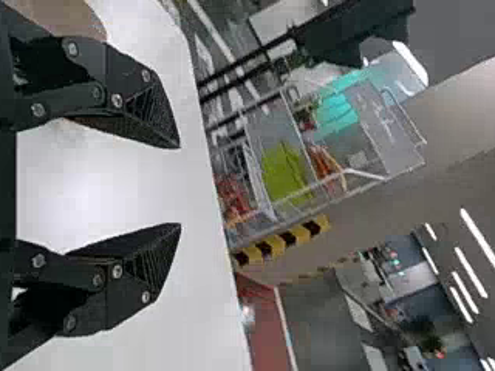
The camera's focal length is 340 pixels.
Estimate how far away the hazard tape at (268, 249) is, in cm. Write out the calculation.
Real span ≈ 74.6 cm
Edge pixels: (238, 263), (327, 219)
Span in the image = sqrt((327 - 238)^2 + (263 - 219)^2) = 99 px
Distance from the camera = focal length * real span / span in the image = 340 * 74.6 / 99 = 256.2 cm
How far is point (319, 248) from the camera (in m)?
2.61
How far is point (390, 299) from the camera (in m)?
11.95
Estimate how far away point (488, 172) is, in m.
2.37
